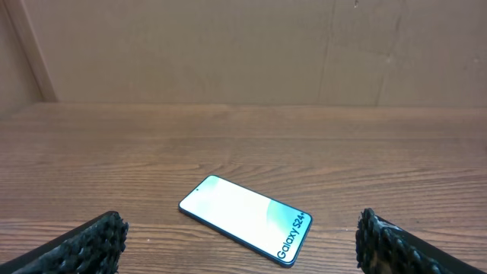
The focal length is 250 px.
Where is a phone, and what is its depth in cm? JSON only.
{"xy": [257, 221], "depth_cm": 29.6}
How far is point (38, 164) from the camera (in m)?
0.41
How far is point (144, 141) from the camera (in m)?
0.47
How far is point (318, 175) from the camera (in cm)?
38.4
